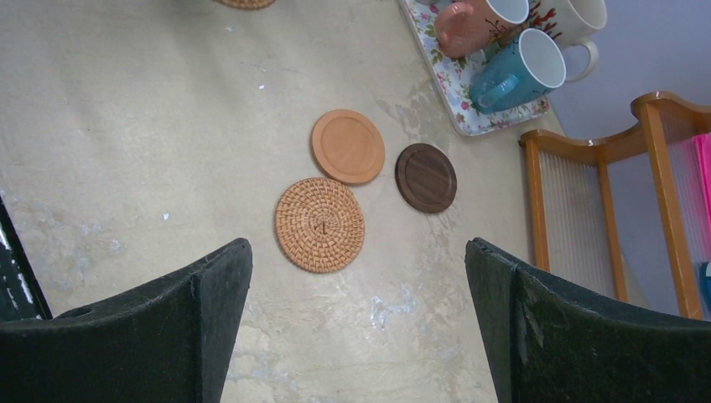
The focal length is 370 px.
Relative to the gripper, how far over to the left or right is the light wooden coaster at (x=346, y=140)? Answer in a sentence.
For the fingers to line up with the light wooden coaster at (x=346, y=140), the hand should shift 1.6 cm left.
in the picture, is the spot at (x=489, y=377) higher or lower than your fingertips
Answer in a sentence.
In the picture, the spot at (x=489, y=377) appears lower than the fingertips.
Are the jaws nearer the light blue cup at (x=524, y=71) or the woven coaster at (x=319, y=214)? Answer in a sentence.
Of the light blue cup at (x=524, y=71) and the woven coaster at (x=319, y=214), the one closer to the gripper's fingertips is the woven coaster.
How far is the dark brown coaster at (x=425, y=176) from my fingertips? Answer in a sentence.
Measured from the fingertips, the dark brown coaster at (x=425, y=176) is 31.5 cm away.
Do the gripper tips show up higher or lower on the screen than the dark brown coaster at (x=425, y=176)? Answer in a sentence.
In the shot, the gripper tips appear lower than the dark brown coaster at (x=425, y=176).
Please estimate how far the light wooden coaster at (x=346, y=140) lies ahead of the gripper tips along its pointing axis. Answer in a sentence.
The fingertips would come level with the light wooden coaster at (x=346, y=140) after a forward move of 23.5 cm.
